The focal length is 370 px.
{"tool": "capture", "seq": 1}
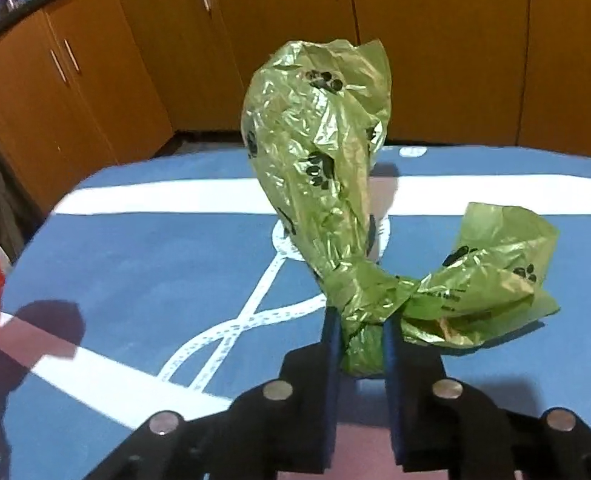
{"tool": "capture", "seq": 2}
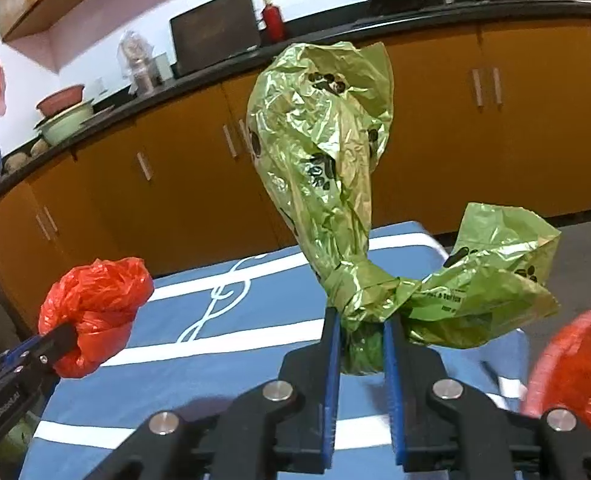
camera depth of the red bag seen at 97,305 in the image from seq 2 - 214 mm
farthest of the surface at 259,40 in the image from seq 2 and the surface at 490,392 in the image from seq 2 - The surface at 259,40 in the image from seq 2
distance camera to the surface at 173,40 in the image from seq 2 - 1475 mm
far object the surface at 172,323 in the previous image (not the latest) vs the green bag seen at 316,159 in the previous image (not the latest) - The surface at 172,323 in the previous image (not the latest)
